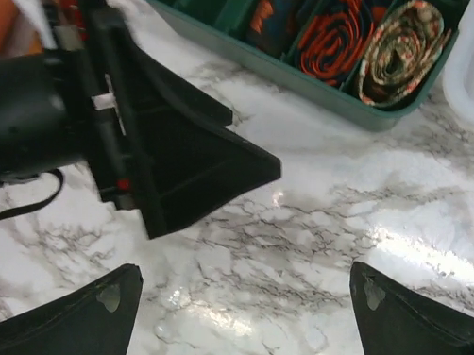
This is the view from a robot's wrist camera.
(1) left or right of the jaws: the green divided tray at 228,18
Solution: Left.
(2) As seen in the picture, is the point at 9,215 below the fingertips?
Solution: No.
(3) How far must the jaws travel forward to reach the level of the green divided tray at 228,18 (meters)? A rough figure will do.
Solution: Approx. 0.34 meters.
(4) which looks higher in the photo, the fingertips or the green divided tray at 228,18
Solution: The green divided tray at 228,18.
